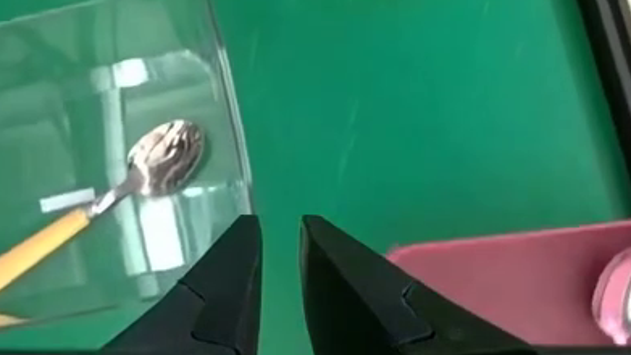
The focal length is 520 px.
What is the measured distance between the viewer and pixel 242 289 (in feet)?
0.240

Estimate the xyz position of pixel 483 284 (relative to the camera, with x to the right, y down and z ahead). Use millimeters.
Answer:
(106, 69, 361)

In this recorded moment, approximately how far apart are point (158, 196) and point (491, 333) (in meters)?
0.309

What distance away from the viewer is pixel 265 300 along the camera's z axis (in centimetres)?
35.1

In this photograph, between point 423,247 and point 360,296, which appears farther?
point 423,247

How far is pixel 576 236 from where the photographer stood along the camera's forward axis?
0.359 metres

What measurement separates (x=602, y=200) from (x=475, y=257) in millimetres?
90

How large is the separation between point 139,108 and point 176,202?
0.071 m

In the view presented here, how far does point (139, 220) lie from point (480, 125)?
9.41 inches

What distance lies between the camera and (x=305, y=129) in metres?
0.362

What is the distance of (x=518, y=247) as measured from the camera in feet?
1.191

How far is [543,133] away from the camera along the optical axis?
372mm

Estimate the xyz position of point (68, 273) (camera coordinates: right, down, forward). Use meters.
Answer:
(-0.169, 0.066, 0.342)

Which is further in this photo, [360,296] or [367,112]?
[367,112]

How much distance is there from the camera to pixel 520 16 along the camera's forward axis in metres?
0.378

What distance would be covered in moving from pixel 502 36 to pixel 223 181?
215 mm

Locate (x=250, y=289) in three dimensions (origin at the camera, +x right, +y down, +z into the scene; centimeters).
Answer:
(-1.0, 1.6, 7.6)

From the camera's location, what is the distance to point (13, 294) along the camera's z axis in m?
0.337

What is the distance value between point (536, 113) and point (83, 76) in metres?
0.313

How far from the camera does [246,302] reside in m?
0.070
